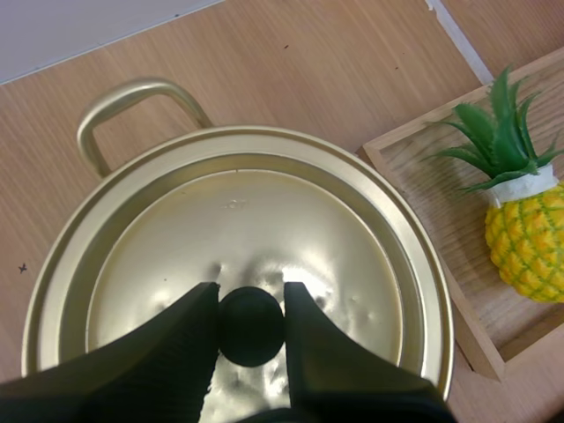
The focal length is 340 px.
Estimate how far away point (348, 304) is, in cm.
14.5
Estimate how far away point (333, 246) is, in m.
0.15
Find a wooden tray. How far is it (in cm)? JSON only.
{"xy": [504, 330], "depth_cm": 21.6}
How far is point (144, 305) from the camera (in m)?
0.14
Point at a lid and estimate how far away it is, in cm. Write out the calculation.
Pixel: (233, 206)
Opposite edges: (55, 245), (439, 265)
Span in the image = √((439 − 55)² + (265 − 245)²) = 385 px
Actual span ≈ 16.1 cm
Distance = focal length × actual span ÷ span in the image = 340 × 16.1 ÷ 385 = 14.2 cm
